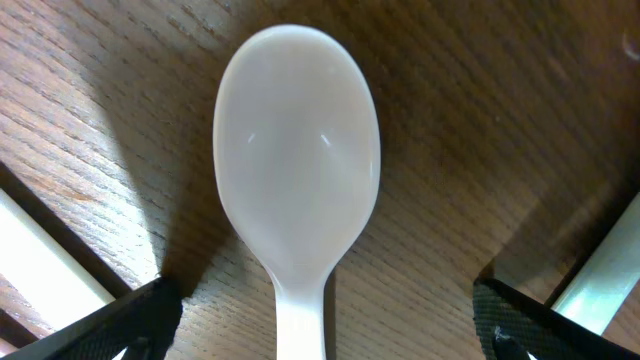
How far off is the white spoon near (296, 136) from the hand's fingertips?
0.051 meters.
